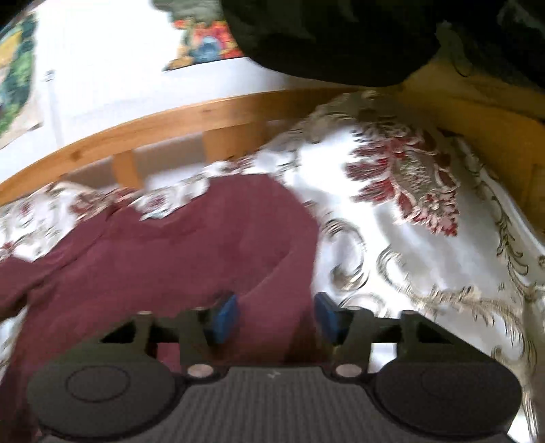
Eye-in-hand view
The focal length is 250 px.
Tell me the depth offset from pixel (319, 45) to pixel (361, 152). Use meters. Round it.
Roughly 0.08m.
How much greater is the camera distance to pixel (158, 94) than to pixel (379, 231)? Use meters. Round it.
Roughly 0.19m.
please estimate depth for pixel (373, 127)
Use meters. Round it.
Roughly 0.28m.
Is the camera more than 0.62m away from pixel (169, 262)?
No.
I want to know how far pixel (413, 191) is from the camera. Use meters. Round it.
Roughly 0.24m.
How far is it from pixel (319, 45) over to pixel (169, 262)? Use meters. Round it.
Roughly 0.27m.
